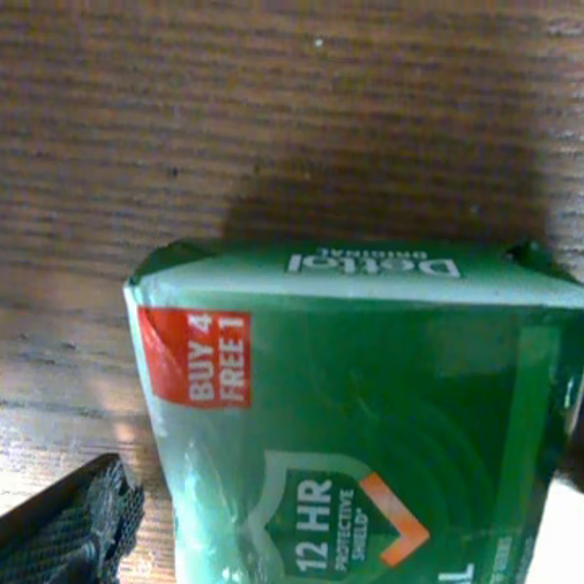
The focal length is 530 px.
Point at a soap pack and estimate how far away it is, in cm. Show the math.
Location: (357, 390)
Edges: (150, 412), (579, 412)
Size in pixels = 579 - 150 = 429 px
True size ≈ 5.1 cm
Depth = focal length · true size / size in pixels = 530 · 5.1 / 429 = 6.3 cm
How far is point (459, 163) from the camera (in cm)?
7.7
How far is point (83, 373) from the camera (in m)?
0.093
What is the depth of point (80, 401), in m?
0.095
